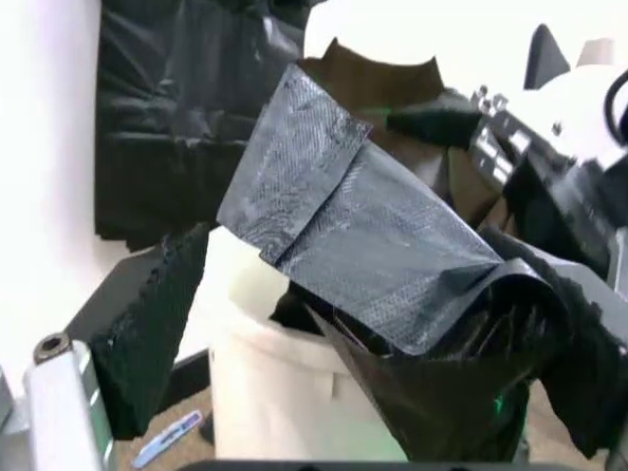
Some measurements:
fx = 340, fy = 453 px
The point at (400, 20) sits 87.3 centimetres from the camera.
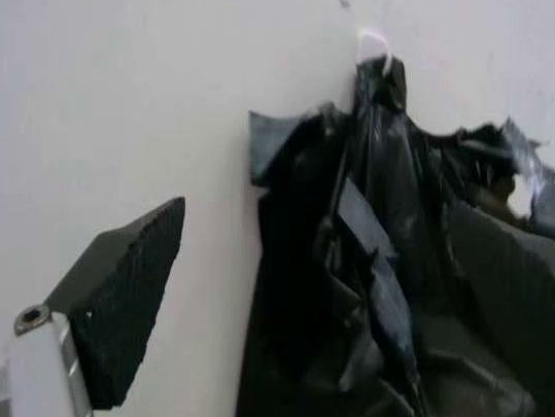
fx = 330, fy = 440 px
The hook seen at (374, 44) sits 46.2 centimetres from the camera.
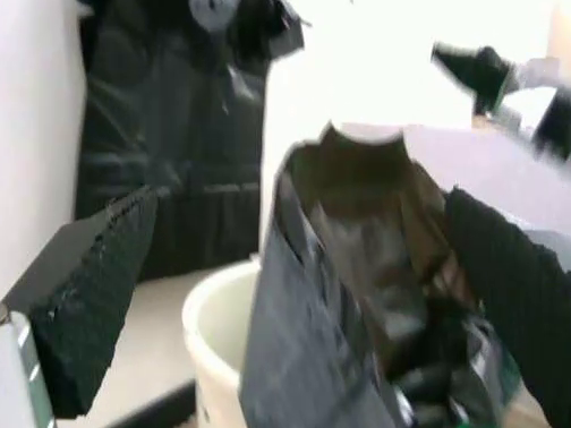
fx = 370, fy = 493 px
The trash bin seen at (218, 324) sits 36.6 centimetres from the camera.
